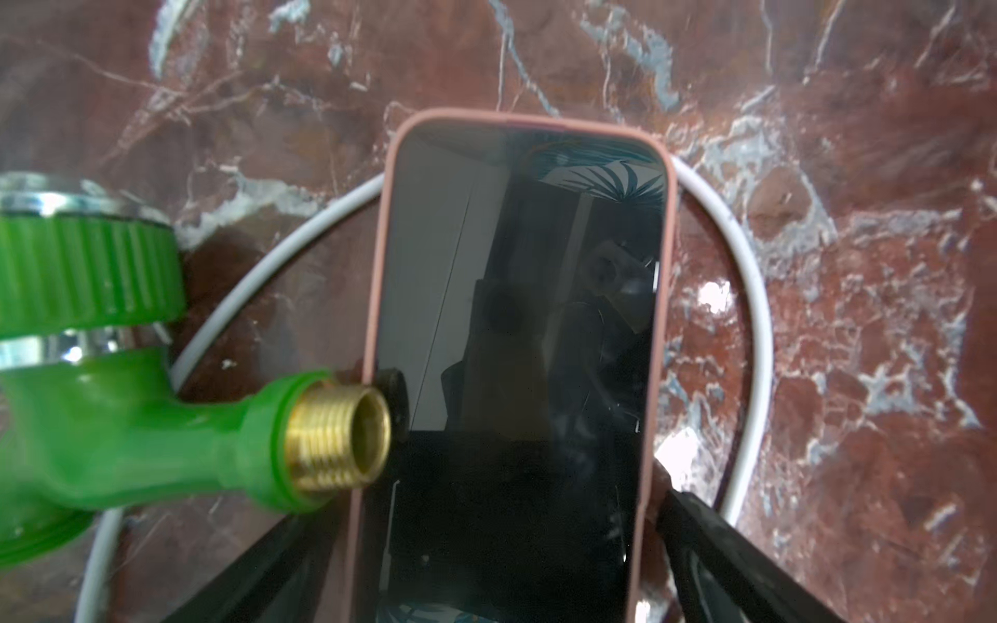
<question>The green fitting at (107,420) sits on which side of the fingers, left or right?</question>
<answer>left</answer>
